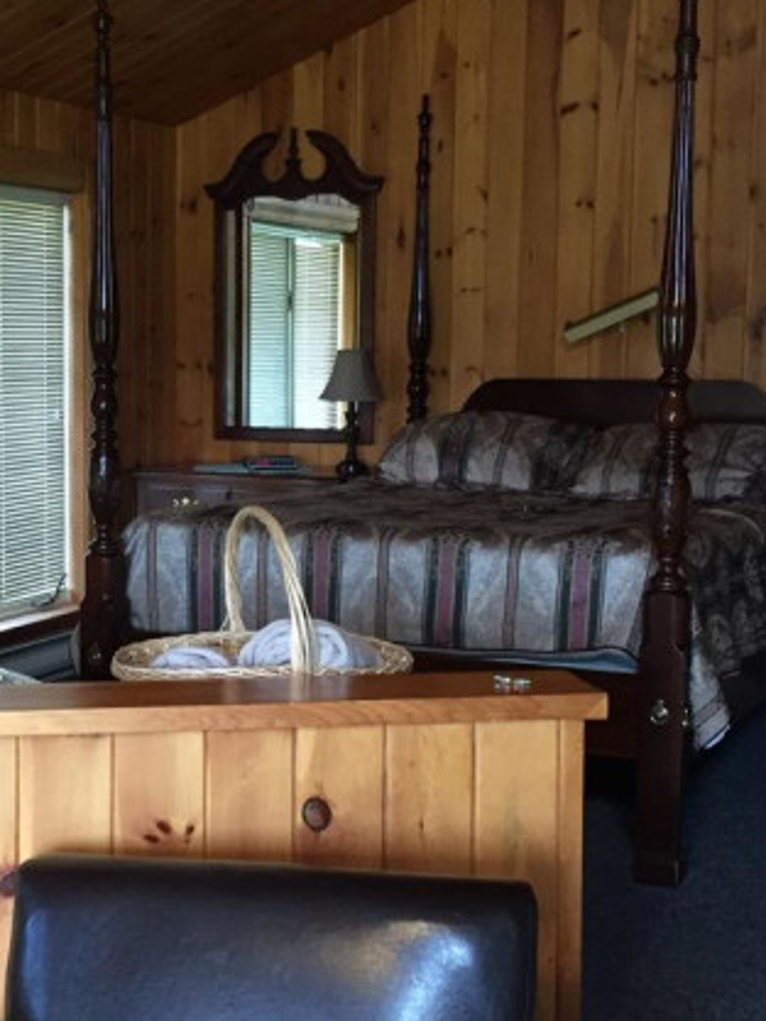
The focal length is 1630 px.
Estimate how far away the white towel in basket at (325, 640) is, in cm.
255.9
